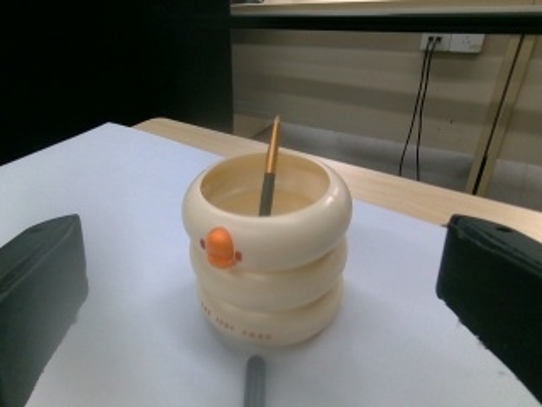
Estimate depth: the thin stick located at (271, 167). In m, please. 0.237 meters.
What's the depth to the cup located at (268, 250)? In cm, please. 18.8 centimeters.
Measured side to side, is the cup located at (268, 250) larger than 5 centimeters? Yes.
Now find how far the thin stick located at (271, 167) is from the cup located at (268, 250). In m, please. 0.069 meters.
